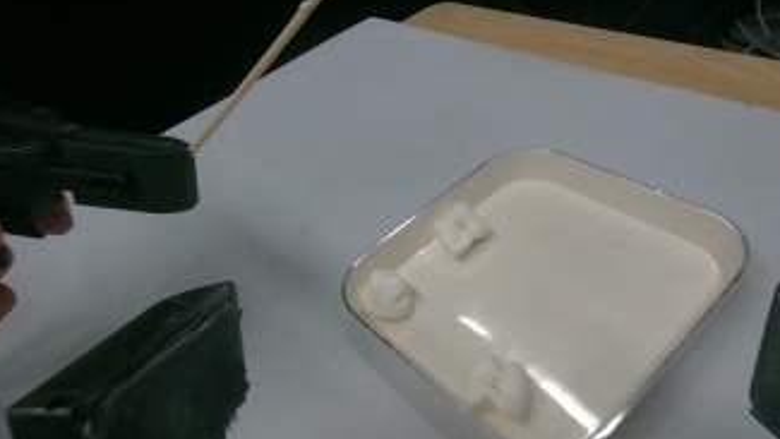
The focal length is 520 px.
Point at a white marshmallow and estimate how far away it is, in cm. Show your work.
Position in the image: (459, 231)
Edge pixels: (443, 246), (477, 216)
Span in the image = √((477 - 443)² + (246 - 216)²) = 45 px
Real span ≈ 2.5 cm
Depth = focal length × real span / span in the image = 520 × 2.5 / 45 = 28.9 cm
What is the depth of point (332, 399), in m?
0.239
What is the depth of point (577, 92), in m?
0.373
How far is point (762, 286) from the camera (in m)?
0.232
